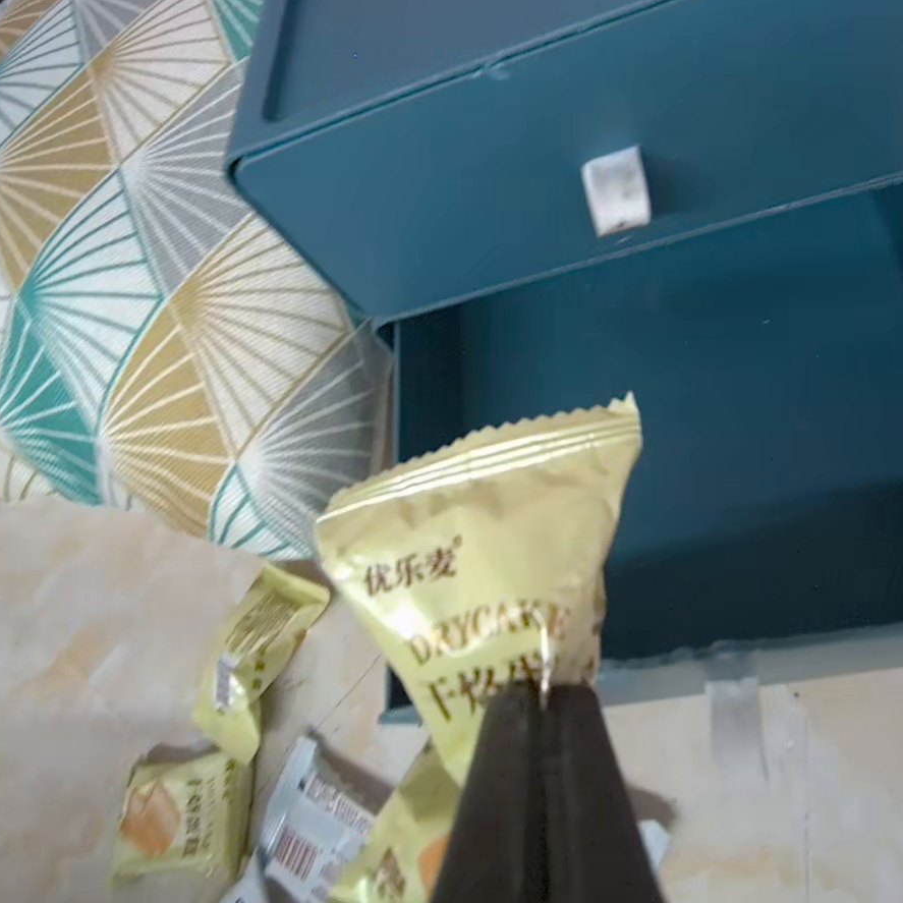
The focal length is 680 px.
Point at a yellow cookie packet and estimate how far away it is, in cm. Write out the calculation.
Pixel: (463, 550)
Endpoints: (381, 648), (621, 500)
Apparent size = sqrt((621 - 381)^2 + (648 - 500)^2) = 282 px
Actual size: about 4.2 cm
Depth = focal length * actual size / apparent size = 680 * 4.2 / 282 = 10.1 cm
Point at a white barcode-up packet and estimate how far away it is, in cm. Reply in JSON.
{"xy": [315, 816], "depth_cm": 30.2}
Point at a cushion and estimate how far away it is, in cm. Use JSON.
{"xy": [70, 329], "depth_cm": 31.3}
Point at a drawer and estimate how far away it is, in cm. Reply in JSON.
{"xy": [864, 511], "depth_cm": 23.0}
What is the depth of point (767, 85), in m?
0.172
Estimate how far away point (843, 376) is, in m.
0.249
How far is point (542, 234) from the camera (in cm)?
20.7
